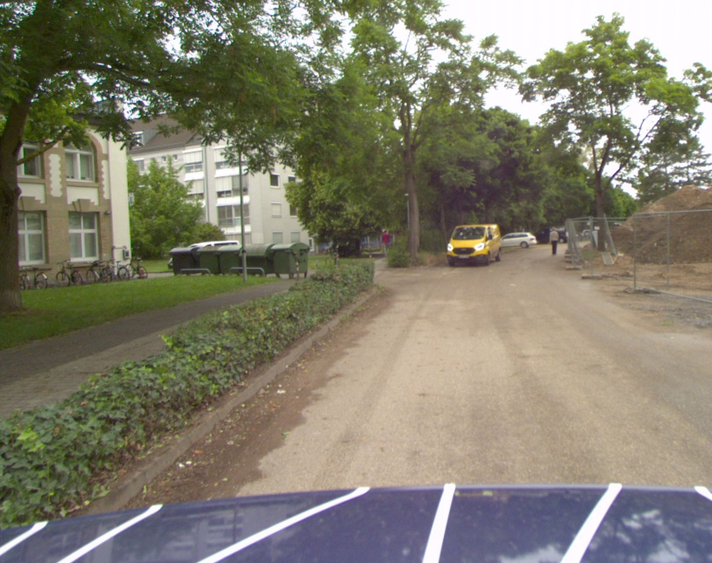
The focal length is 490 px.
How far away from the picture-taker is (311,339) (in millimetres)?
7825

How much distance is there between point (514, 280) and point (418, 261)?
7.08 meters

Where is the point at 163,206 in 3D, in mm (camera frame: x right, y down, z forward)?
(-14074, -5799, 40552)

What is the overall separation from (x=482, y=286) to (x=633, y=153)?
31.4 ft

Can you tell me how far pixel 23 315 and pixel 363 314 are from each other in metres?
6.65

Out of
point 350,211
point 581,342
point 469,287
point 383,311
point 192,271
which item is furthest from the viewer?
point 350,211

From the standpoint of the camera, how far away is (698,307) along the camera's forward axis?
9330mm

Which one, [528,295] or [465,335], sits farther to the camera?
[528,295]

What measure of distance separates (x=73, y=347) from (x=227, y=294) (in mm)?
6684

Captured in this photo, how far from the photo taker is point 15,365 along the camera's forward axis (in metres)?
7.78

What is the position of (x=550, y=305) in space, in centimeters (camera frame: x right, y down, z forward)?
(451, 58, 1071)

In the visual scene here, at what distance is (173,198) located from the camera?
42.1m

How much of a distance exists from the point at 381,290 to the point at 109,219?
53.5 ft

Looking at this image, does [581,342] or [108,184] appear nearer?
[581,342]

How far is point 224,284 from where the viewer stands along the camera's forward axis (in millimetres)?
17703

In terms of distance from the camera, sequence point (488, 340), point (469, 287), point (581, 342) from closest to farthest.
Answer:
point (581, 342) → point (488, 340) → point (469, 287)

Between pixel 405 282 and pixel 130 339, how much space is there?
10628 mm

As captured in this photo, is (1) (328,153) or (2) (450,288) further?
(2) (450,288)

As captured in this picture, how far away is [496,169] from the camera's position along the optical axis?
32.1 m

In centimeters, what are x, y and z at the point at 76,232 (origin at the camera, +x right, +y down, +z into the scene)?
(-1217, -231, 2487)

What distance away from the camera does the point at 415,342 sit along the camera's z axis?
313 inches

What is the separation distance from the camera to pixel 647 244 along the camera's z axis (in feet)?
72.8

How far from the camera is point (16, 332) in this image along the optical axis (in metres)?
10.1
